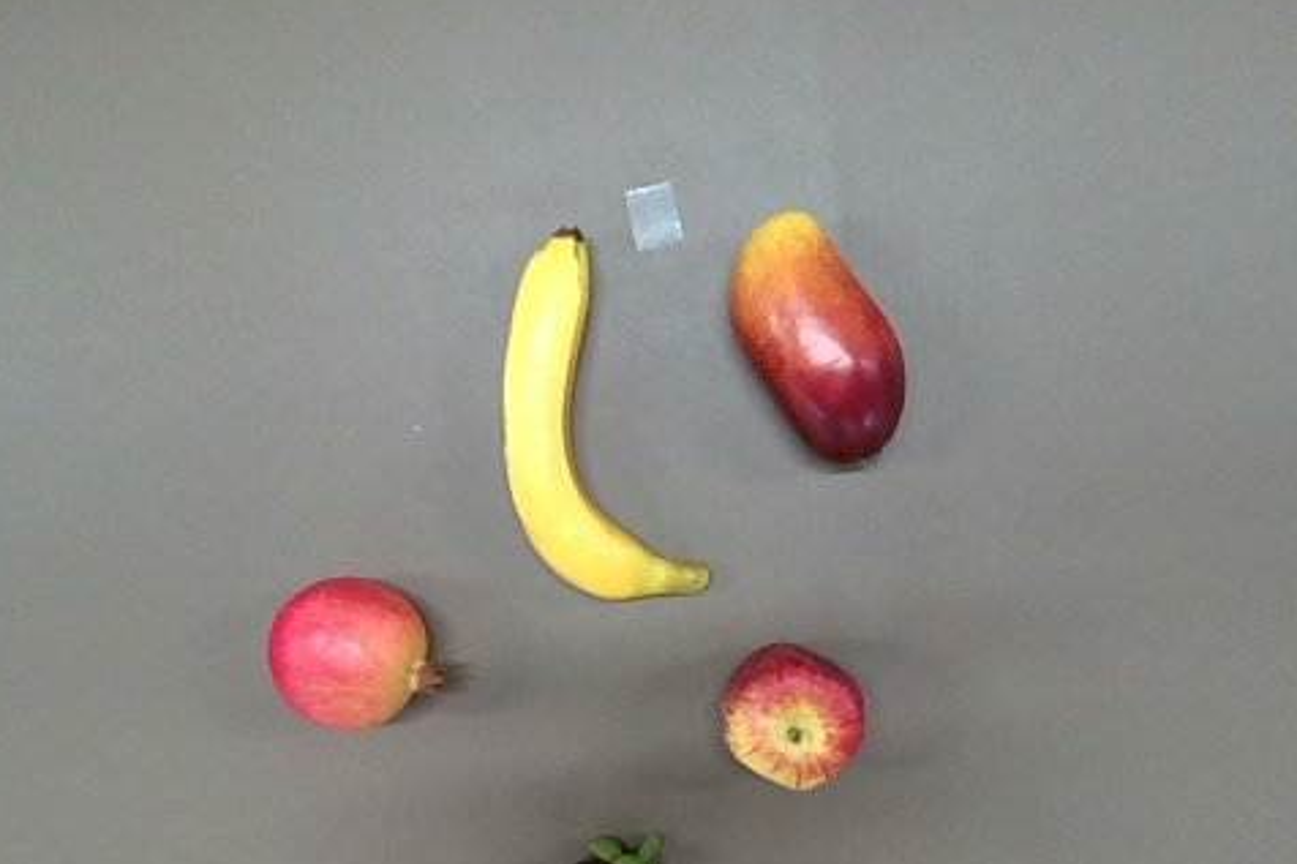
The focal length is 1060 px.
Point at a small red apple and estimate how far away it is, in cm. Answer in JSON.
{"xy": [794, 707], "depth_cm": 50.7}
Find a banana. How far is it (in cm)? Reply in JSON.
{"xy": [581, 543], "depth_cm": 53.0}
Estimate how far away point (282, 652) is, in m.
0.51
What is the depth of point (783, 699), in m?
0.51
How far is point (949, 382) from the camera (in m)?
0.53
